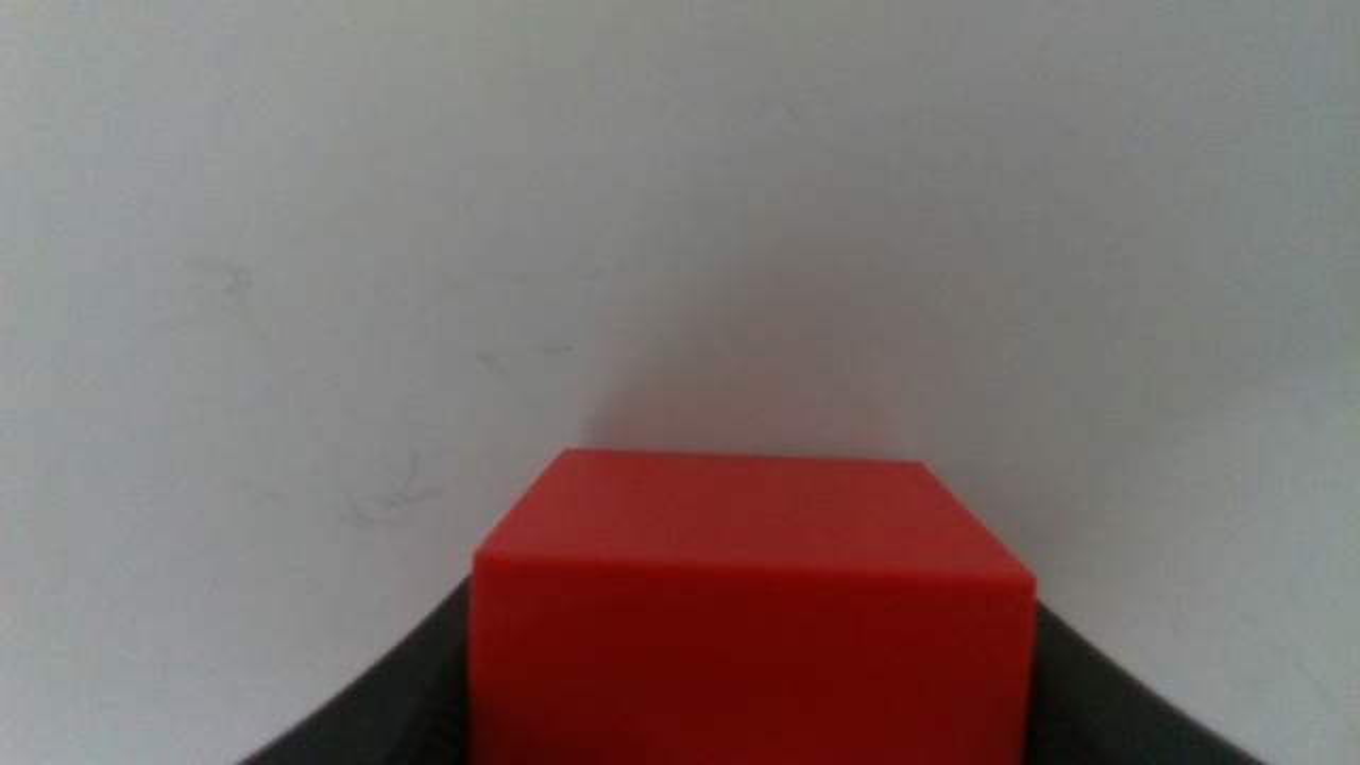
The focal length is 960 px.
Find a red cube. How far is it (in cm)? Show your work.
Pixel: (749, 617)
Endpoints: (470, 606), (1035, 606)
Size in pixels = 1035 − 470 = 565 px
True size ≈ 5.4 cm
Depth = focal length × true size ÷ size in pixels = 960 × 5.4 ÷ 565 = 9.2 cm
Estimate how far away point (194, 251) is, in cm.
15.2
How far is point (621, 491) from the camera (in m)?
0.123
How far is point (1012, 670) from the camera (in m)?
0.092
